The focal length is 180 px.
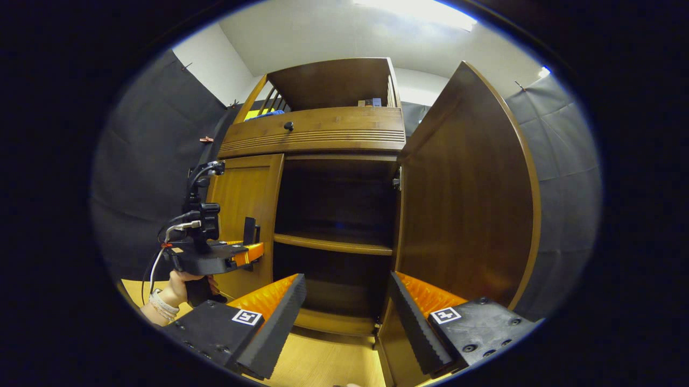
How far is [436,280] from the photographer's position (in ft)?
0.482

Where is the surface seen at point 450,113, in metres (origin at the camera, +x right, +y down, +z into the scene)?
(0.110, -0.100, 0.135)

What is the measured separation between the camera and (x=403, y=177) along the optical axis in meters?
0.322

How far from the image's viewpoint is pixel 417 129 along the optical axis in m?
0.228

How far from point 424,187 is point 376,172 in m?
0.278

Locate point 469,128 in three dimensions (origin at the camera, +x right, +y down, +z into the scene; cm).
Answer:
(10.7, -6.8, 11.0)

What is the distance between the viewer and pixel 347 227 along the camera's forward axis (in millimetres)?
680

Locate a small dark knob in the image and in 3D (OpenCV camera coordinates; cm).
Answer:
[289, 126], at (-14.5, -20.7, 39.2)

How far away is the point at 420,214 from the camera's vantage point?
0.752 feet

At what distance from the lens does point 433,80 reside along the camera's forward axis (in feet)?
4.492

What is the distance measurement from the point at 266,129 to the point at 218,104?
1112mm

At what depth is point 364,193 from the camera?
2.292 feet

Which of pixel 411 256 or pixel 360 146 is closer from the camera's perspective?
pixel 411 256

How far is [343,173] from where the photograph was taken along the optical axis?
21.57 inches

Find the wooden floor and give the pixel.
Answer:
(323,360)

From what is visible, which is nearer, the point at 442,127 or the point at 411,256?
the point at 442,127

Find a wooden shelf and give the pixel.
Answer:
(333, 243)

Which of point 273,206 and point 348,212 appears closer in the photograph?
point 273,206

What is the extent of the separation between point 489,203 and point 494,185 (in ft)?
0.050

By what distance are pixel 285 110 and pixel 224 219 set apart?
817 mm
